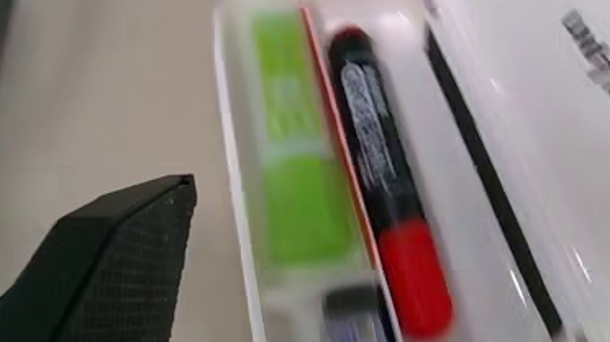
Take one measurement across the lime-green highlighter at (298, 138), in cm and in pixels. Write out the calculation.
Actual span ≈ 2.6 cm
Edges: (257, 143), (329, 136)
Span in pixels = √((329 - 257)² + (143 - 136)²) = 72 px
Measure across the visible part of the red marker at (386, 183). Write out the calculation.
Actual span ≈ 1.8 cm
Edges: (360, 191), (412, 176)
Span in pixels = √((412 - 360)² + (191 - 176)²) = 54 px
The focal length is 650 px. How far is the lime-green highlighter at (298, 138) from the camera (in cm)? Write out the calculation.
Distance = focal length · actual span / span in pixels = 650 · 2.6 / 72 = 23.5 cm
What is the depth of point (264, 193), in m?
0.224
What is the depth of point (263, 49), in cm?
26.1
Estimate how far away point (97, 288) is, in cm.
6.7
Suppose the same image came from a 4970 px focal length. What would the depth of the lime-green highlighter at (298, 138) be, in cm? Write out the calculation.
Distance = focal length · actual span / span in pixels = 4970 · 2.6 / 72 = 179.5 cm
